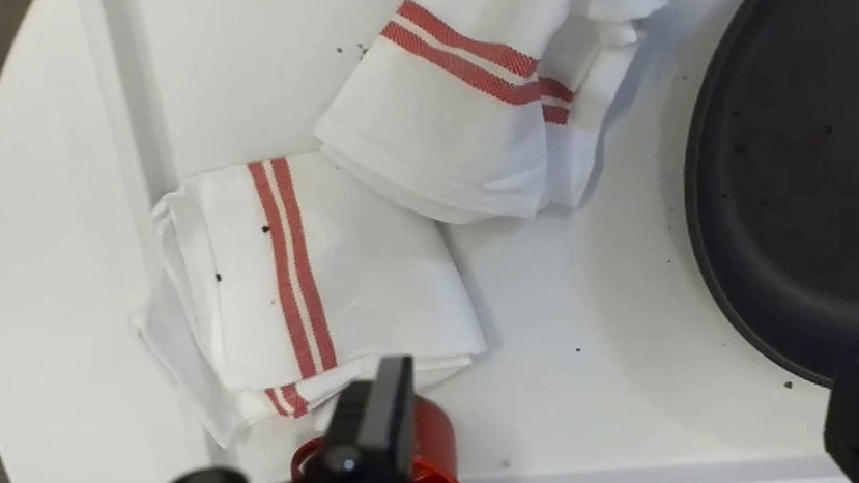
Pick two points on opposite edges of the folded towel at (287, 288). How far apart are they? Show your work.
Actual size ≈ 19.0 cm
Edges: (141, 335), (443, 239)
Size in pixels = √((443 - 141)² + (335 - 239)²) = 317 px
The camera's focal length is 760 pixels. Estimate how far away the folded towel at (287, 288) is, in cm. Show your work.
Depth = focal length × actual size / size in pixels = 760 × 19.0 / 317 = 45.6 cm
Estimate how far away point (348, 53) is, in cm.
44.0
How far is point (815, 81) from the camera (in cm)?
44.5
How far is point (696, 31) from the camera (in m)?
0.439
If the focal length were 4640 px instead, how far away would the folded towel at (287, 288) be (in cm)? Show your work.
Depth = focal length × actual size / size in pixels = 4640 × 19.0 / 317 = 278.1 cm
